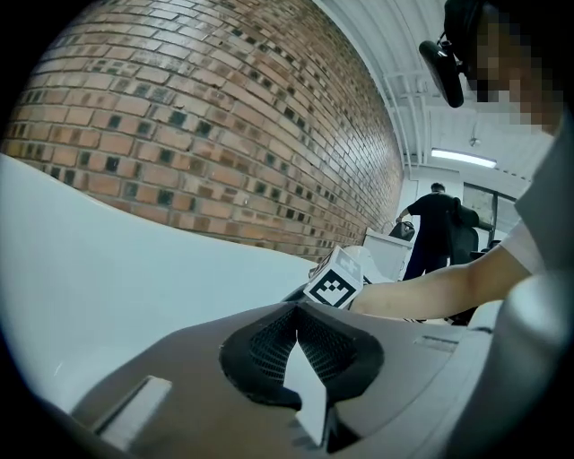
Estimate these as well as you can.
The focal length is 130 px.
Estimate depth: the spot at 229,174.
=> around 413 millimetres
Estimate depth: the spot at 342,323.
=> around 68 millimetres
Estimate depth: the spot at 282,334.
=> around 82 millimetres
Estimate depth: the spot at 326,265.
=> around 185 millimetres
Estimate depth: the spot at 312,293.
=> around 191 millimetres
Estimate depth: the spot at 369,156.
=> around 1021 millimetres
